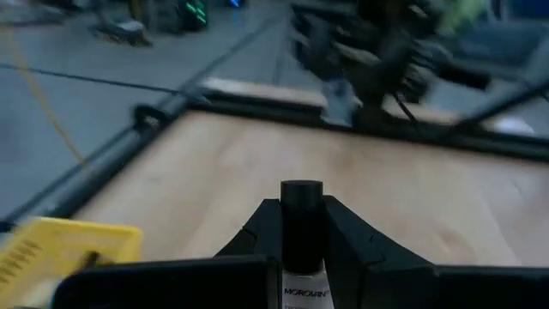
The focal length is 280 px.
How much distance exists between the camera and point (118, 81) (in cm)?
275.6

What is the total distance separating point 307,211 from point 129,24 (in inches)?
183.92

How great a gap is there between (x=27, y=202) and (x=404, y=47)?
6.109 ft

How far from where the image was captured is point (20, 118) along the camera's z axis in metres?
2.095

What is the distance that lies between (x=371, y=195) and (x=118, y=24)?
455.4cm

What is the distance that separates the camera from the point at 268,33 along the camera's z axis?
4.440 meters

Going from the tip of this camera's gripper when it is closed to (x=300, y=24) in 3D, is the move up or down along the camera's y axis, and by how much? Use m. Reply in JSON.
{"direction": "up", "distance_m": 0.185}

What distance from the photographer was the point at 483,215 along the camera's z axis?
379 mm

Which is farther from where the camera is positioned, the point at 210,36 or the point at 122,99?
the point at 210,36

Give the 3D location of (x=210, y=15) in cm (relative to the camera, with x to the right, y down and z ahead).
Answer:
(-125.8, -268.5, 524.0)

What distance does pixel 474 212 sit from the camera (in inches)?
15.06

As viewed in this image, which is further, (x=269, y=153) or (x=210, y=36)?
(x=210, y=36)

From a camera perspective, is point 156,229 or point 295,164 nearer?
point 156,229

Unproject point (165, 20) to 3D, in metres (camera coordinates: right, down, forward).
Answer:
(-1.716, -2.106, 4.230)

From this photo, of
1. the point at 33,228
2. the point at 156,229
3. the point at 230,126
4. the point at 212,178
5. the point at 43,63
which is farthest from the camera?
the point at 43,63

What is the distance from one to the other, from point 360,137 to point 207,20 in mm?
4792

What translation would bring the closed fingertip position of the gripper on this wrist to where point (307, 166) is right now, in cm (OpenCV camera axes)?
(3.9, -0.5, 34.0)

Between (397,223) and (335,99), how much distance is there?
0.321 metres

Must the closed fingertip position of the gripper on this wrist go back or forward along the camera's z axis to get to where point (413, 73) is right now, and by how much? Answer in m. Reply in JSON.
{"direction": "forward", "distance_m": 0.190}

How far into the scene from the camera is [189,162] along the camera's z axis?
17.44 inches

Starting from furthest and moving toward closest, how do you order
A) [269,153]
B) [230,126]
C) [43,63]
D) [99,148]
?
1. [43,63]
2. [99,148]
3. [230,126]
4. [269,153]

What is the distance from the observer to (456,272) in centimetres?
3.5

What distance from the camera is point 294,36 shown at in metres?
0.359

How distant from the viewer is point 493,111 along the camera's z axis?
1.514 feet

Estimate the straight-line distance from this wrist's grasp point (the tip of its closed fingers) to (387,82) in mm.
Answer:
249

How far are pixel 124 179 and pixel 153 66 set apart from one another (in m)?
3.135

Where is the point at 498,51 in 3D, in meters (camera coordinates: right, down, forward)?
(0.586, -0.278, 0.725)
